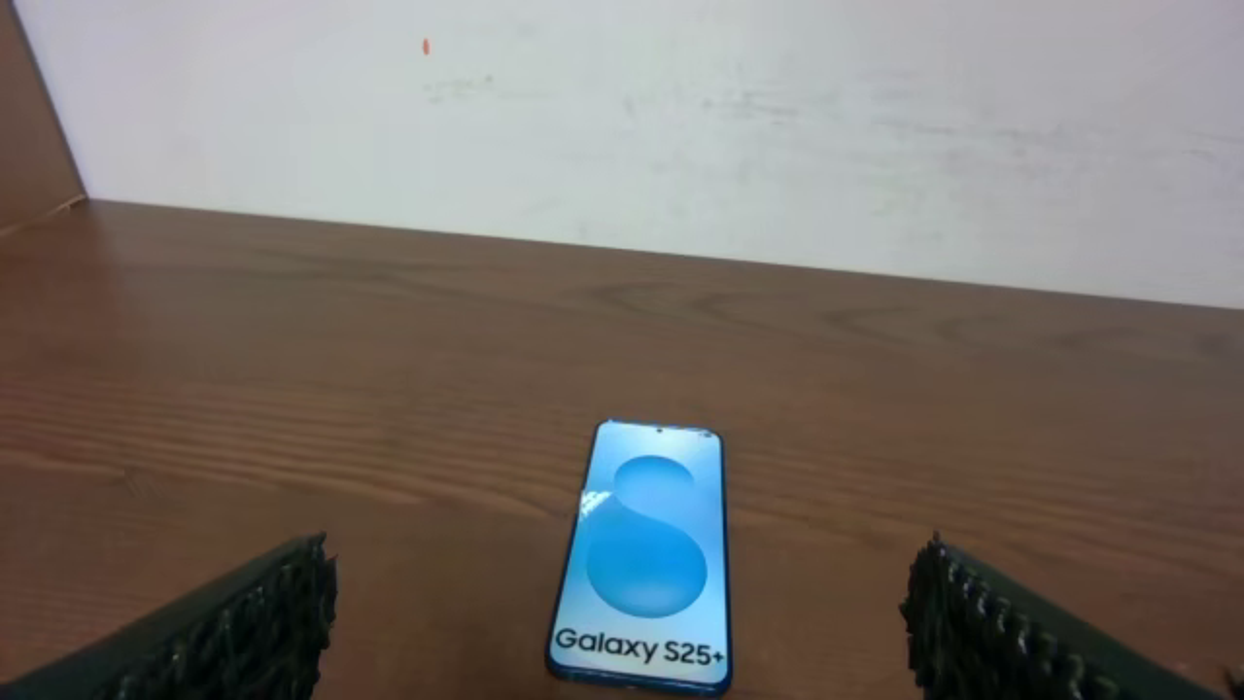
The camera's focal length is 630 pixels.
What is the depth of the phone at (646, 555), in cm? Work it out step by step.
True size ≈ 7.4 cm
Edge pixels: (569, 547), (727, 564)
Size in pixels = √((727 - 569)² + (564 - 547)²) = 159 px
Depth = focal length × true size / size in pixels = 630 × 7.4 / 159 = 29.3 cm
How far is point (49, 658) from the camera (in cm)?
23.9
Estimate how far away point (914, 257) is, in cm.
61.2
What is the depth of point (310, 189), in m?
0.606
